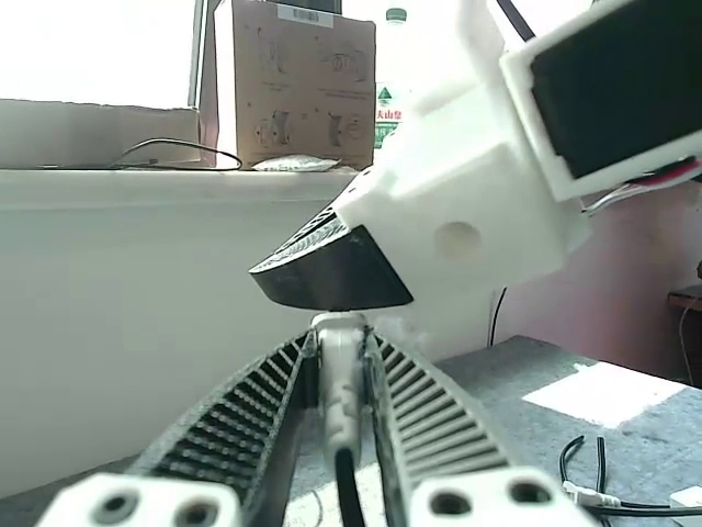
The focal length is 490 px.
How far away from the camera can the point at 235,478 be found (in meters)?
0.084

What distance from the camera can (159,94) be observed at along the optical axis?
678 millimetres

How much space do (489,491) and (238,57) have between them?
1.791ft

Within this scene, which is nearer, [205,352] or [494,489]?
[494,489]

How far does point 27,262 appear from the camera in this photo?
0.389m

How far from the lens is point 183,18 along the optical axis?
0.674 metres

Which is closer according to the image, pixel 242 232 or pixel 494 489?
pixel 494 489

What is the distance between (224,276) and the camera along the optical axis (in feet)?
1.583

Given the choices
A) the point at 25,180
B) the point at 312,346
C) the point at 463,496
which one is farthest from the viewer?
the point at 25,180

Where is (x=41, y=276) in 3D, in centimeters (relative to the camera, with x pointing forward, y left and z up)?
(39.4, 24.7, -1.1)

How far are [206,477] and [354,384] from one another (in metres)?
0.047

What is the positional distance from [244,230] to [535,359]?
57.1cm

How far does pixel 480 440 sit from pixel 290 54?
1.812 ft

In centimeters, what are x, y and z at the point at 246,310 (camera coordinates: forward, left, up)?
(50.3, 10.8, -4.8)

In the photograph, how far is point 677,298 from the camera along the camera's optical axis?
1336mm

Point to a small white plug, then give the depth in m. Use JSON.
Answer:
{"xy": [341, 379], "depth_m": 0.123}

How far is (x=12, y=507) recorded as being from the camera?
1.283 ft

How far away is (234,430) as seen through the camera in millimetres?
95
